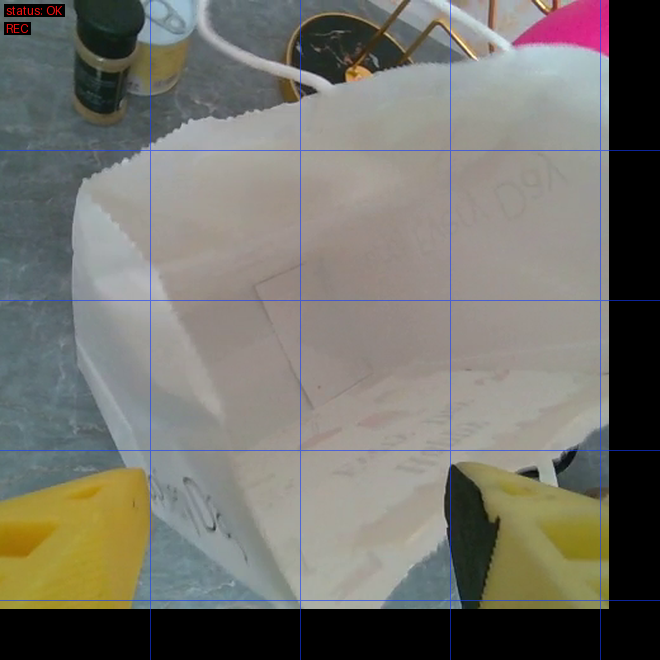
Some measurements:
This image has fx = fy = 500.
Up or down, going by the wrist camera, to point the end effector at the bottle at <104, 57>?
Head up to aim at the bottle at <104, 57>.
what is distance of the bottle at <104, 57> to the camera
Depth: 0.318 metres.
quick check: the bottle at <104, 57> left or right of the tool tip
My answer: left.
